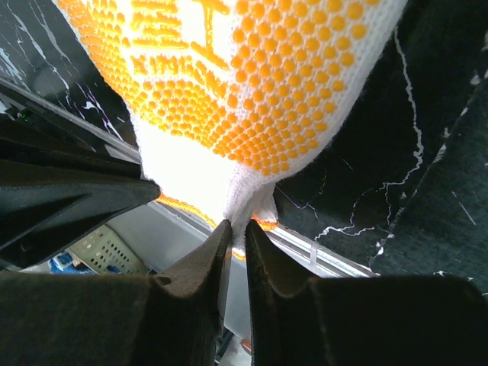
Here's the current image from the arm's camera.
How far does the glove seen at [244, 85] lie from the point of view of this shot? (Unit: cm)
8.6
